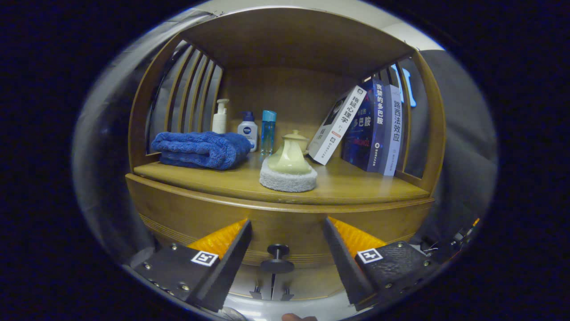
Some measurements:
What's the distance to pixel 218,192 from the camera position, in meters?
Maybe 0.153 meters.
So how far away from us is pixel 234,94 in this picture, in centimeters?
Approximately 44.5 centimeters.
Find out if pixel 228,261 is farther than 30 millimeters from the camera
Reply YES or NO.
YES.
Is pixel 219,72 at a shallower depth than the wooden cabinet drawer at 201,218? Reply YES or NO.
NO.
